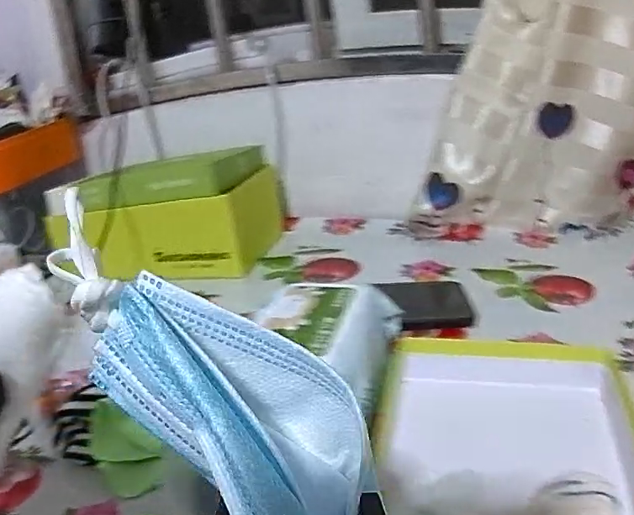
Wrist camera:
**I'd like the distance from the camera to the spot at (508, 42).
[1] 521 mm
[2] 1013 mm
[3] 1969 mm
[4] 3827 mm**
1

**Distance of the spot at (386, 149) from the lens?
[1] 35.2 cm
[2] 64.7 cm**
2

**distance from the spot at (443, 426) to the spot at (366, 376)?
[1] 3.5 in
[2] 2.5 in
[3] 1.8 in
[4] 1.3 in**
2

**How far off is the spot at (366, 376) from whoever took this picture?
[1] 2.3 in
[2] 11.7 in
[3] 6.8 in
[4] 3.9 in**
2

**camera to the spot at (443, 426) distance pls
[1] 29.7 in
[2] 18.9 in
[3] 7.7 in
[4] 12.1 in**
4

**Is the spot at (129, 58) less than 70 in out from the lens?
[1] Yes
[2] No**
1

